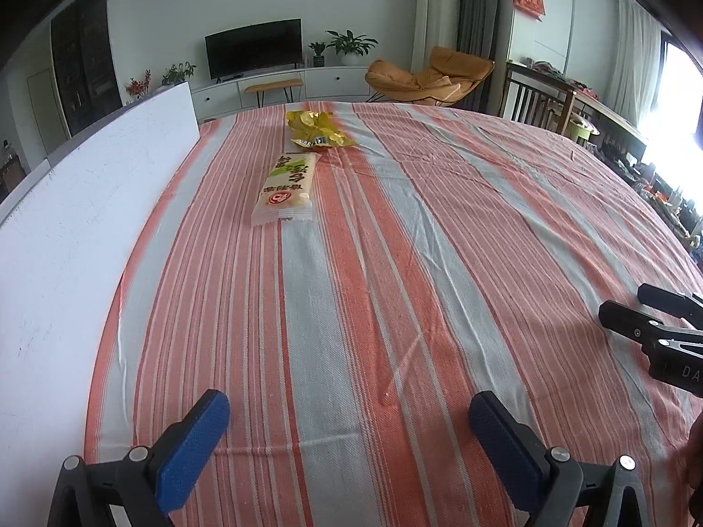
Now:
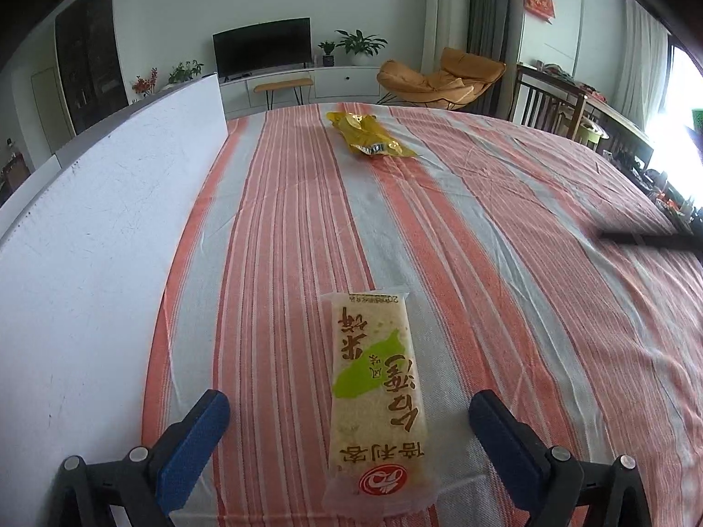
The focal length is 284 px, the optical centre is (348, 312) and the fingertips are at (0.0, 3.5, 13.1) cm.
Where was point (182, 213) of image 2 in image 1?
[145, 208]
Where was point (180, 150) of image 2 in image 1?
[145, 154]
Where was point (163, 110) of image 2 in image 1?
[128, 121]
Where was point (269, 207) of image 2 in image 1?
[214, 200]
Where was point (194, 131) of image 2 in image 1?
[160, 137]
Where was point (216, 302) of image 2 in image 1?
[156, 285]
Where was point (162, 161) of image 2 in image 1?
[126, 165]
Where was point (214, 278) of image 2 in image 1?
[160, 263]
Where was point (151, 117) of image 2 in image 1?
[116, 128]
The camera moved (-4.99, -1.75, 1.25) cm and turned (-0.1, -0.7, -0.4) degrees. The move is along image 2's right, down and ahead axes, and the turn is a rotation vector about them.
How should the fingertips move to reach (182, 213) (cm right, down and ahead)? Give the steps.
Same point in image 1: (145, 208)
Lens distortion: too large to triangulate
Depth ≈ 18.0 cm
Right of the camera ≈ -12.7 cm
Down from the camera ≈ -7.6 cm
From the fingertips = (right, down, depth) - fingertips = (-12.7, -7.6, 18.0) - (0.0, 3.5, 13.1) = (-12.7, -11.1, 4.9) cm
If I closed now, would that point be between the fingertips? no
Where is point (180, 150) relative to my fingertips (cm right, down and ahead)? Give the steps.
Same point in image 1: (145, 154)
Lens distortion: too large to triangulate
Depth ≈ 16.7 cm
Right of the camera ≈ -13.2 cm
Down from the camera ≈ -12.8 cm
From the fingertips = (right, down, depth) - fingertips = (-13.2, -12.8, 16.7) - (0.0, 3.5, 13.1) = (-13.2, -16.3, 3.6) cm
If I closed now, would that point be between the fingertips? no
